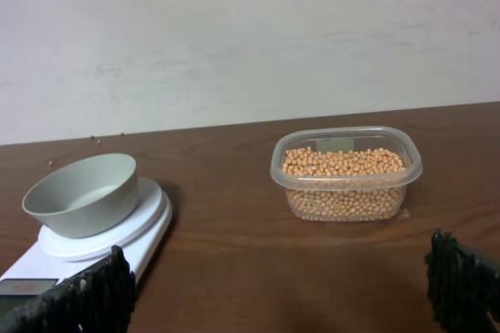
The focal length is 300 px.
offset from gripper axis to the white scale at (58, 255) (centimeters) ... left: 22.2 and down: 14.4
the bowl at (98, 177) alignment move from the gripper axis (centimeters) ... left: 22.7 and down: 10.5
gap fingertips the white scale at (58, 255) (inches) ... 12.4
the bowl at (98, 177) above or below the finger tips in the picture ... above
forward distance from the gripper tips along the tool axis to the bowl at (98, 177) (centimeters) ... 27.4
